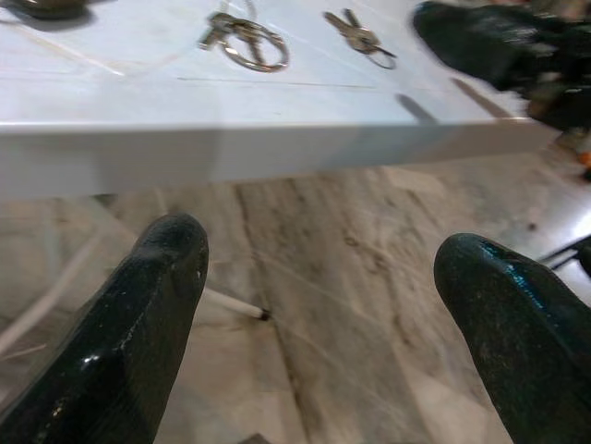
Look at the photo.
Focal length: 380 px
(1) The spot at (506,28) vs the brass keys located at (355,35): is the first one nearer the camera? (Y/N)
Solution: Y.
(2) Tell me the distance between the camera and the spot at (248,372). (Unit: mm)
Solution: 827
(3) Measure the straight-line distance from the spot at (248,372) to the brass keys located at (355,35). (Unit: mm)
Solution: 734
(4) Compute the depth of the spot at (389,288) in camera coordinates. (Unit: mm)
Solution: 1070
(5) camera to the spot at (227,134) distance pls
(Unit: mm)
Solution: 174
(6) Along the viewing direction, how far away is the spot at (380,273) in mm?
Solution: 1088
